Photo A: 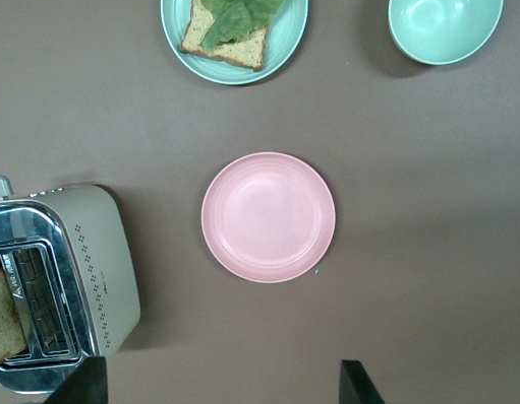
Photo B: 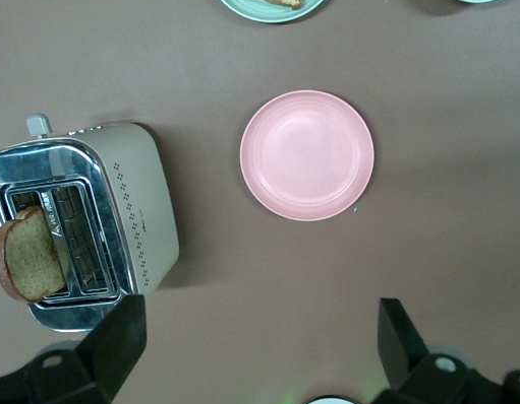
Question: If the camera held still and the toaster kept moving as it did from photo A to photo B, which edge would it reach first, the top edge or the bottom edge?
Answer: The top edge.

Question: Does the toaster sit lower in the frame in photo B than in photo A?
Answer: No.

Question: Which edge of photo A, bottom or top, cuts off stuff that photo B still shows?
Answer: Bottom.

